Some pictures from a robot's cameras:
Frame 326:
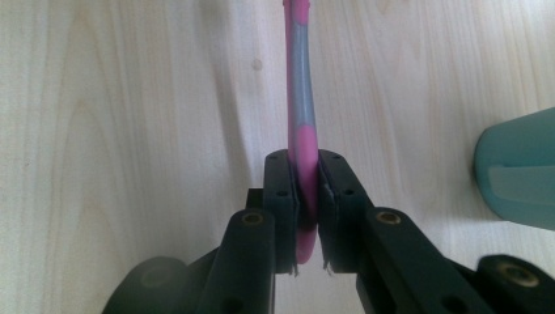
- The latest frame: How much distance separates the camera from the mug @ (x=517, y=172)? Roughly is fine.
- The z-distance from the camera to the mug @ (x=517, y=172) is 5 in.
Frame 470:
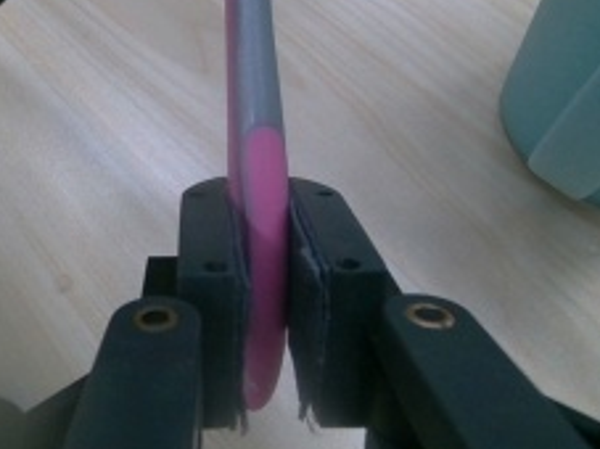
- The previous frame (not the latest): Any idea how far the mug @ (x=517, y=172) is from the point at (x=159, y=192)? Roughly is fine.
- Straight-line distance, the mug @ (x=517, y=172) to the point at (x=159, y=192): 7 in.
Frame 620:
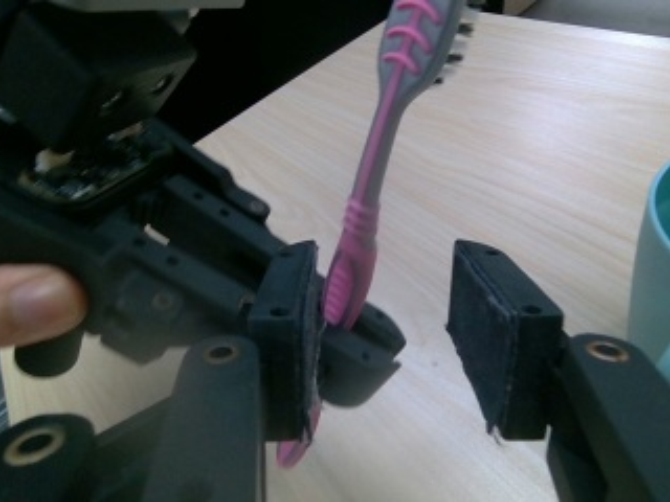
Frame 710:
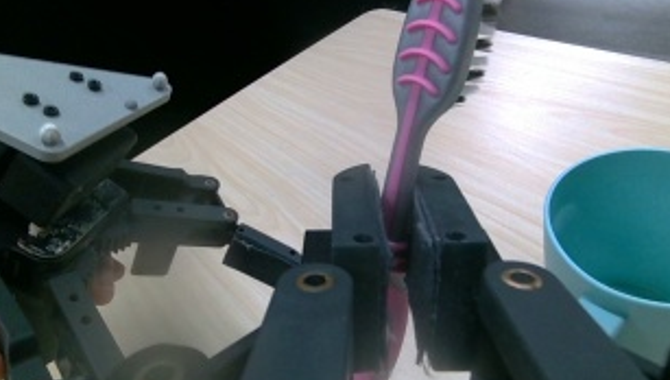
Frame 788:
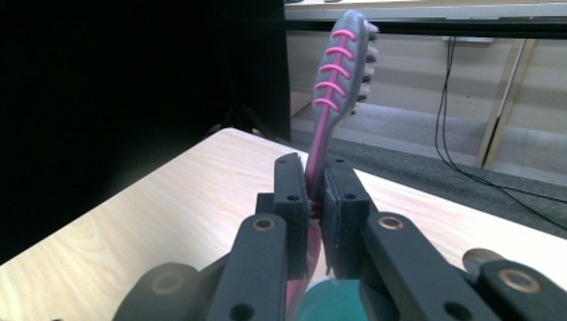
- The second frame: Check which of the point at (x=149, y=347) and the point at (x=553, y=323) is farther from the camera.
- Of the point at (x=149, y=347) and the point at (x=553, y=323), the one with the larger depth is the point at (x=553, y=323).
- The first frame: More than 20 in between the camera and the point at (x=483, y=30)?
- No
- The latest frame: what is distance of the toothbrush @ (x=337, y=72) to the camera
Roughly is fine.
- As far as I can tell, the toothbrush @ (x=337, y=72) is 3 in from the camera.
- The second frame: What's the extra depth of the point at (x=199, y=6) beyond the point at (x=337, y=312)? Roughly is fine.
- Relative to the point at (x=337, y=312), the point at (x=199, y=6) is further back by 6 in.
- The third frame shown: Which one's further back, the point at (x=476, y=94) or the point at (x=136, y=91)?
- For the point at (x=476, y=94) versus the point at (x=136, y=91), the deeper object is the point at (x=476, y=94).
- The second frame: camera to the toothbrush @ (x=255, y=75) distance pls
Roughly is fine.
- The toothbrush @ (x=255, y=75) sits 3 in from the camera.
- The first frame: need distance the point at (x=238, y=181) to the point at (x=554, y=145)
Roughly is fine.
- The distance of the point at (x=238, y=181) from the point at (x=554, y=145) is about 6 in.
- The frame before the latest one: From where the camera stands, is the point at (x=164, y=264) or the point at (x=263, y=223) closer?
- Between the point at (x=164, y=264) and the point at (x=263, y=223), the one that comes first in depth is the point at (x=164, y=264).
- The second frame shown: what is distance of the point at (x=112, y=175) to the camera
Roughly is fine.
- The camera depth at the point at (x=112, y=175) is 7 in.
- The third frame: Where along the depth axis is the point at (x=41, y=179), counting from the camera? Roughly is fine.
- The distance from the camera to the point at (x=41, y=179) is 5 in.
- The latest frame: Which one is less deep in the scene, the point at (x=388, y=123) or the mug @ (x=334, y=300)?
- Checking the point at (x=388, y=123) against the mug @ (x=334, y=300), the one with less depth is the mug @ (x=334, y=300).
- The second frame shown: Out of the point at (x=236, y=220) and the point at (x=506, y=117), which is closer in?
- Depth-wise, of the point at (x=236, y=220) and the point at (x=506, y=117), the nearer is the point at (x=236, y=220).
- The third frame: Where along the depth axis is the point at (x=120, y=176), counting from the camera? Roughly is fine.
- Relative to the camera, the point at (x=120, y=176) sits at a depth of 5 in.
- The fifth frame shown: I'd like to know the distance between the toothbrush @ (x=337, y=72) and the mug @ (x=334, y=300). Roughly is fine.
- The distance of the toothbrush @ (x=337, y=72) from the mug @ (x=334, y=300) is about 8 in.
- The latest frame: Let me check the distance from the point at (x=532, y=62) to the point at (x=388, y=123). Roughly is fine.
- From the point at (x=532, y=62) to the point at (x=388, y=123) it is 31 in.
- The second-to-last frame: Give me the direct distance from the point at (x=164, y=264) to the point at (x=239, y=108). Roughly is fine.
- The actual distance between the point at (x=164, y=264) and the point at (x=239, y=108) is close to 14 in.
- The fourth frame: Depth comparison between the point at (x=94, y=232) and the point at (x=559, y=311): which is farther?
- Out of the point at (x=94, y=232) and the point at (x=559, y=311), the one further from the camera is the point at (x=94, y=232).
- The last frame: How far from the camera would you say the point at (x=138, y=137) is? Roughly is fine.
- The z-distance from the camera to the point at (x=138, y=137) is 44 in.
